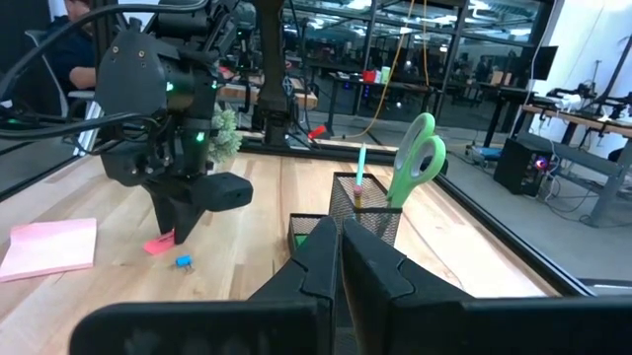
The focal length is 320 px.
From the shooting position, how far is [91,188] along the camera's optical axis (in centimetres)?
48.4

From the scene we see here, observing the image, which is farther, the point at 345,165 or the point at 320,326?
the point at 345,165

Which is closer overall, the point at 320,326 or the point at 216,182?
the point at 320,326

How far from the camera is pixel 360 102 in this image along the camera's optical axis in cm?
451.8

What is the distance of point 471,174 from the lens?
141.52 inches

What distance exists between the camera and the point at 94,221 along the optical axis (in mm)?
379

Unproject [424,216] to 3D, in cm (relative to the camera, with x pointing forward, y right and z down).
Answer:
(54.8, 18.7, 7.0)

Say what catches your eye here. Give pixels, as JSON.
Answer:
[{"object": "teal pen", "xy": [360, 162]}]

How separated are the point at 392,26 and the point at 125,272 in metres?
4.29

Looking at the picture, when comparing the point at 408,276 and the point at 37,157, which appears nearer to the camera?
the point at 408,276

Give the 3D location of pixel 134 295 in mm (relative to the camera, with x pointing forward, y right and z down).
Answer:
(304, -172, 115)

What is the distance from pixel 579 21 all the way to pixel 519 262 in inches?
173.59

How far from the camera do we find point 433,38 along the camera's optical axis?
4.03 meters

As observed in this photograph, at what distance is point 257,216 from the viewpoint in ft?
1.57

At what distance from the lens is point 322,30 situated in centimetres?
397.0

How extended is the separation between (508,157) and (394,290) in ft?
12.46

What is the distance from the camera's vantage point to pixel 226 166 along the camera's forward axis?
0.64m

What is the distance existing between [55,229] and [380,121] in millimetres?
4549
